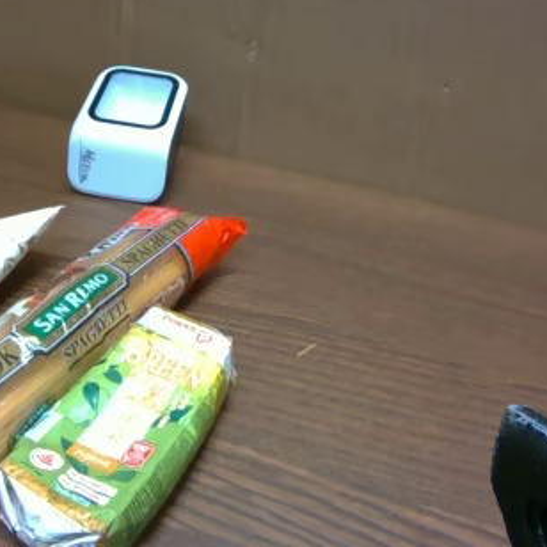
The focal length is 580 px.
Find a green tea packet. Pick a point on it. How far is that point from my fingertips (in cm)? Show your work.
Where the fingertips would meet: pixel (210, 436), depth: about 9.5 cm
Green tea packet: pixel (96, 464), depth: about 24.7 cm
Forward = object depth - fingertip depth = 24.7 - 9.5 = 15.2 cm
Right of the fingertips: about -4.9 cm
Down from the fingertips: about 6.8 cm
Total distance = sqrt(forward^2 + right^2 + down^2) = sqrt(15.2^2 + (-4.9)^2 + 6.8^2) = 17.4 cm
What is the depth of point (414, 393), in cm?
34.9
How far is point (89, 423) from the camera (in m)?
0.27
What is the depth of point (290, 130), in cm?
60.8
